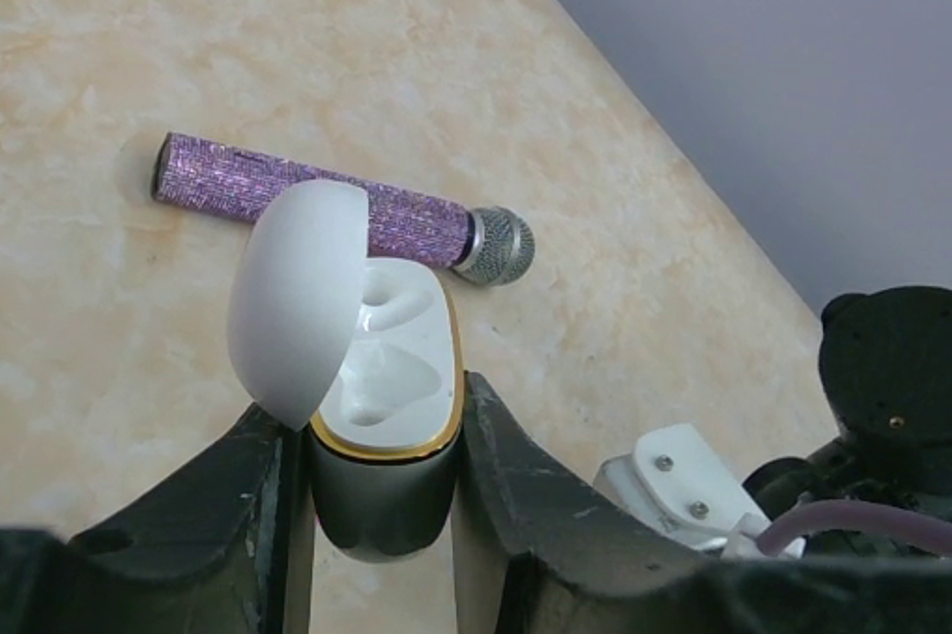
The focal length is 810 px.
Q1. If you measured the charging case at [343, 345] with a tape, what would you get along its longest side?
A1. Around 5.2 cm, longest side.

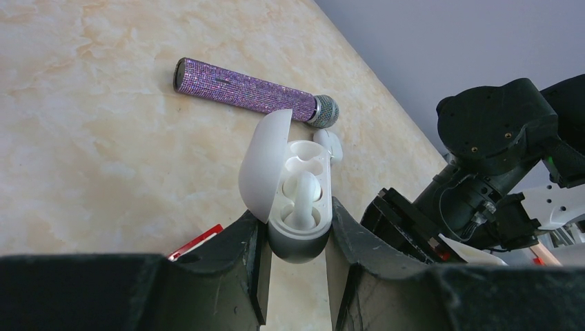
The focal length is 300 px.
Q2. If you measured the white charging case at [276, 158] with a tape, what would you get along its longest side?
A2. Around 5.9 cm, longest side.

